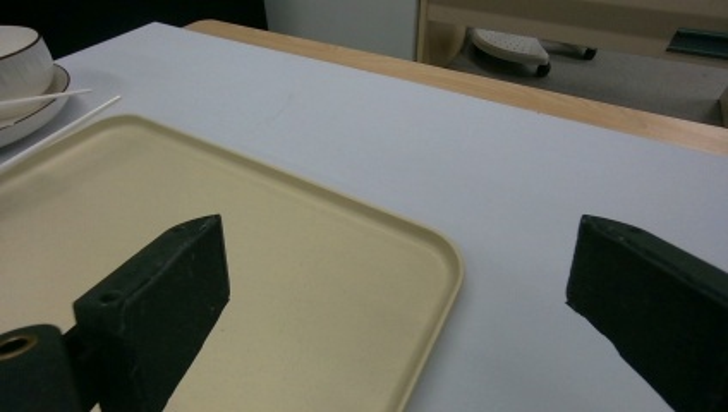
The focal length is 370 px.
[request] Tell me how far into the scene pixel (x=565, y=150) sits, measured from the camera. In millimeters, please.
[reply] Approximately 332 mm.
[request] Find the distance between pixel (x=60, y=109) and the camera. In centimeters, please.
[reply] Around 37.0 cm.
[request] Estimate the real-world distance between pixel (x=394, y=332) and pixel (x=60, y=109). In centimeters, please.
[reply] About 39.4 cm apart.
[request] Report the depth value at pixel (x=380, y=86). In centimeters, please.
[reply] Estimated at 42.5 cm.
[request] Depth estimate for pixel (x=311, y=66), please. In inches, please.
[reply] Depth: 18.3 in.
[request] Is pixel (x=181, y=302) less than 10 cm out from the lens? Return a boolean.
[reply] true
